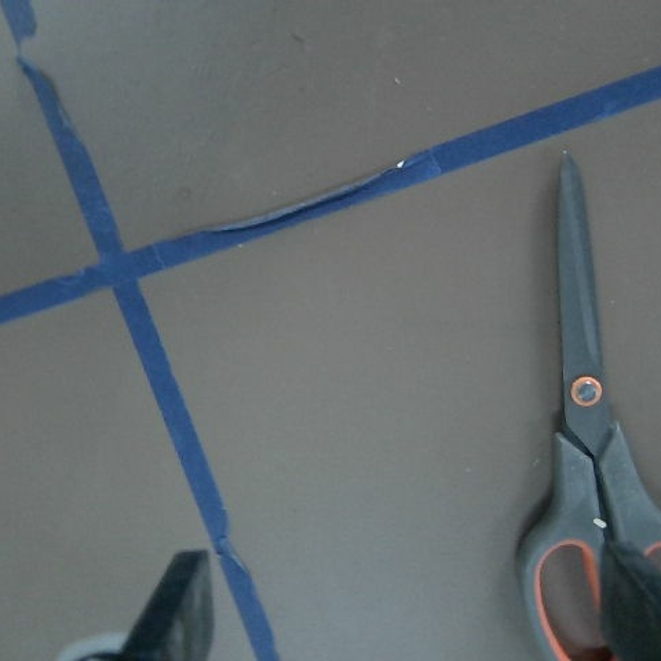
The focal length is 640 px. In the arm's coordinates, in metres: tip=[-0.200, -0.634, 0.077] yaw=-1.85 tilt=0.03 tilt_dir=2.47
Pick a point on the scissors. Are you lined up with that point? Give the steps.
Scissors: pixel (601, 508)
Spot straight below the gripper: (390, 456)
Offset right in the picture ≈ 0.076 m
Offset up in the picture ≈ -0.018 m
Picture right, in the arm's axes = (cos(yaw), sin(yaw)) = (cos(-1.85), sin(-1.85)) = (-0.276, -0.961)
Picture up, in the arm's axes = (-sin(yaw), cos(yaw)) = (0.961, -0.276)
Move = offset right × picture right + offset up × picture up = 0.076 × (-0.276, -0.961) + (-0.018) × (0.961, -0.276) = (-0.038, -0.068) m
Target = tip + move = (-0.200, -0.634) + (-0.038, -0.068) = (-0.238, -0.702) m
Distance to move = √((-0.038)² + (-0.068)²) = 0.078 m
Lined up (within 0.02 m)? 0.078 ≥ 0.02, so no
